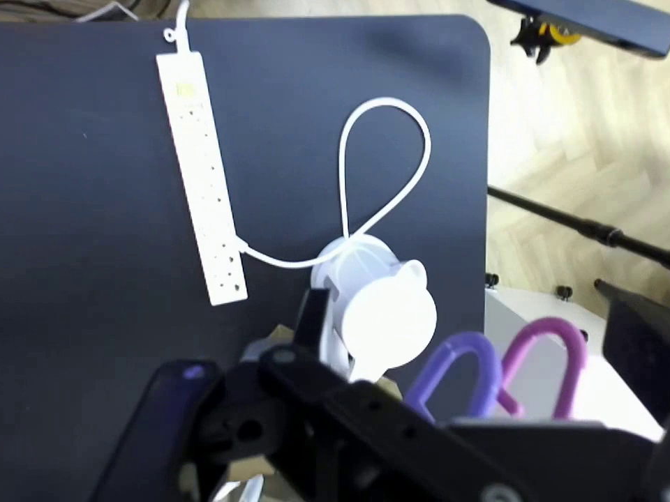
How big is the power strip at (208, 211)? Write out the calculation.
True size ≈ 32.8 cm
Edges: (178, 52), (226, 302)
Size in pixels = √((226 - 178)² + (302 - 52)²) = 255 px
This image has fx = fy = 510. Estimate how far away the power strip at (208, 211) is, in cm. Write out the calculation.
Depth = focal length · true size / size in pixels = 510 · 32.8 / 255 = 65.6 cm
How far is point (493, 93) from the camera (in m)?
1.592
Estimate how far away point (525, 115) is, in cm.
165.0
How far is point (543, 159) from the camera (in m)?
1.719
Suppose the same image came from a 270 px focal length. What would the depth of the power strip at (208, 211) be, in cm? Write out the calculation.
Depth = focal length · true size / size in pixels = 270 · 32.8 / 255 = 34.7 cm
